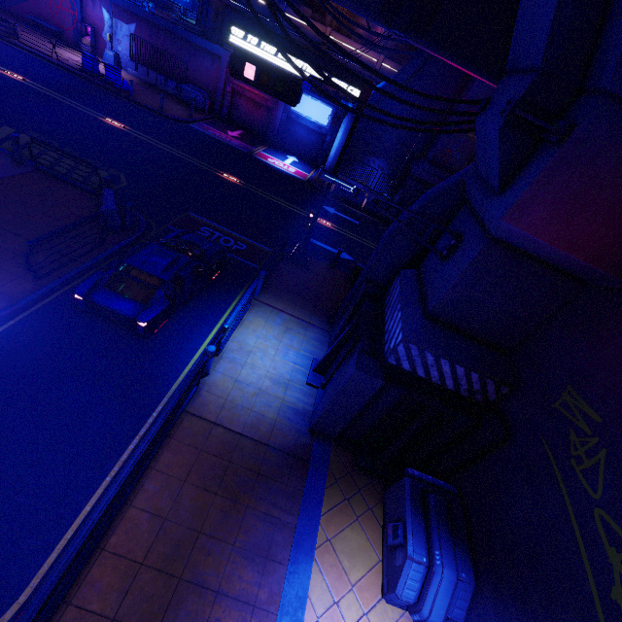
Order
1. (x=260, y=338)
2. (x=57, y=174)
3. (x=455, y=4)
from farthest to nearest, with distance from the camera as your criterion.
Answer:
(x=57, y=174)
(x=260, y=338)
(x=455, y=4)

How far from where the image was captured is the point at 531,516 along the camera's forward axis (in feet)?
19.0

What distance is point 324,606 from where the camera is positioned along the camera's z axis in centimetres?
583

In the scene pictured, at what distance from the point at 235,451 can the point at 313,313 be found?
20.0 feet

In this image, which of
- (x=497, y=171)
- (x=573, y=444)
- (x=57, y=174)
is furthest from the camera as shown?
(x=57, y=174)

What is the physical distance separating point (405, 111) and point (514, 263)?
2280 centimetres

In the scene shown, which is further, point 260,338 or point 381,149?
point 381,149

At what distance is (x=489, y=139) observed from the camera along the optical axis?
530 cm

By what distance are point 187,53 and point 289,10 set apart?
9512 millimetres

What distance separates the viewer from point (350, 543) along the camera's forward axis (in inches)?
266

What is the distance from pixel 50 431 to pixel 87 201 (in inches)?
366

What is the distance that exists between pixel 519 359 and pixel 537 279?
2825mm

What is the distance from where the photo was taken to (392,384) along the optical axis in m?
7.02

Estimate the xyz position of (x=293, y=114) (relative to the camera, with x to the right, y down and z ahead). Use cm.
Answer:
(-155, -1692, 2673)

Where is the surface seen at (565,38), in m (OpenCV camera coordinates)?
(3.34, -3.58, 4.08)

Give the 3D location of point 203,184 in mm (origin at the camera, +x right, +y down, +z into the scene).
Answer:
(-5919, -6990, 17141)

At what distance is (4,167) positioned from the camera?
11.6 meters

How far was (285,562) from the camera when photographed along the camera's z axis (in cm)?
610

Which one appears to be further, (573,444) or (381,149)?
(381,149)

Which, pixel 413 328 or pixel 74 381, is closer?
pixel 413 328

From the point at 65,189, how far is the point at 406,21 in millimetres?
12808

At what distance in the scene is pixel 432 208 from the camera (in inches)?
325

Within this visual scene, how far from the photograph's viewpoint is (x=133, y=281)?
8.04 m
